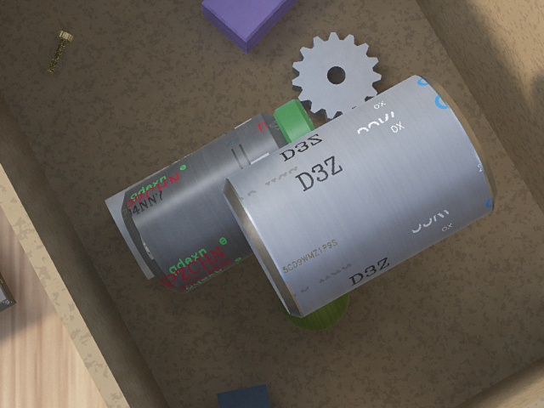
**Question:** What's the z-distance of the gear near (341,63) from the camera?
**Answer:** Roughly 29in.

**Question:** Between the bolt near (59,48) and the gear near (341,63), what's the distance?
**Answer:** Roughly 7in.

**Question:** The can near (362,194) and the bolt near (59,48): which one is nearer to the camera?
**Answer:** The can.

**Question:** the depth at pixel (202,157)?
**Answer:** Roughly 25in.

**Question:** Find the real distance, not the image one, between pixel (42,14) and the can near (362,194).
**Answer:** Roughly 12in.

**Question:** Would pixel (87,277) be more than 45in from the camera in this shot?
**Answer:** No.

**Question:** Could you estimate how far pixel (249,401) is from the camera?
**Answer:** Roughly 28in.

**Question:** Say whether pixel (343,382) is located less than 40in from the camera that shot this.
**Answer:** Yes.

